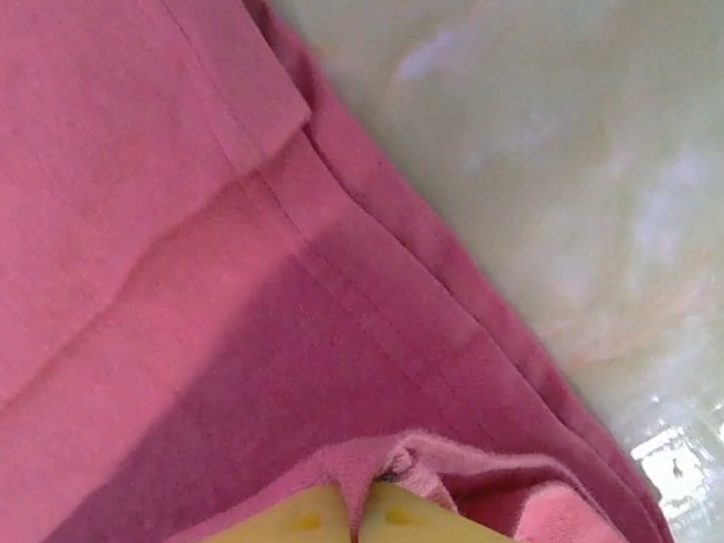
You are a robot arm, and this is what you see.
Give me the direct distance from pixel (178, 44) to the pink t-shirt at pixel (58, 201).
Around 5.2 cm

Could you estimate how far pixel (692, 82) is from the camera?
Around 11.6 cm

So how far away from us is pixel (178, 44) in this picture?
Around 13.8 cm

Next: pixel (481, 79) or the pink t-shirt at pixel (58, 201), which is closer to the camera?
Pixel (481, 79)

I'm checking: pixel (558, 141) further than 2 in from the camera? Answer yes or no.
Yes

